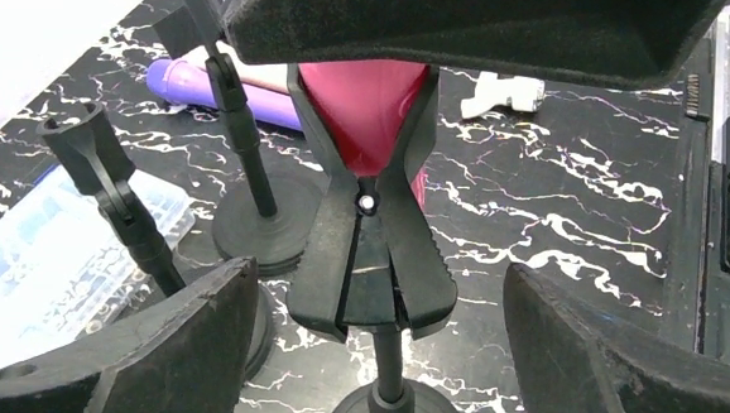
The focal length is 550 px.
What's the depth of point (475,48) in this frame, in centimeters?
9.6 centimetres

I'd like to know how much farther point (99,124) is than point (699,392) from where the camera is. (in centimeters)
25.1 centimetres

As seen in the photo, which lies farther from the camera: point (388,233) or point (450,51)?
point (388,233)

